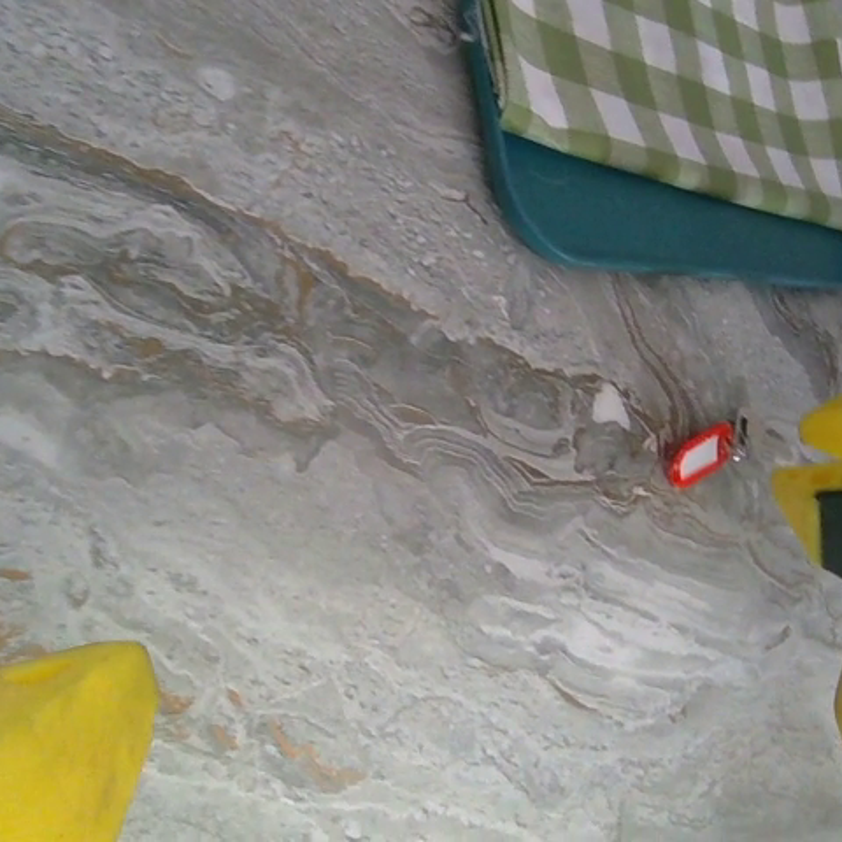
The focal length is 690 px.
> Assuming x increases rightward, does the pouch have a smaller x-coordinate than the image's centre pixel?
No.
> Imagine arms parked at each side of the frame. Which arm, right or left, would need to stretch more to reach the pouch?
Left.
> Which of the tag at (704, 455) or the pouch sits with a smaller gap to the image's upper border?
The pouch.
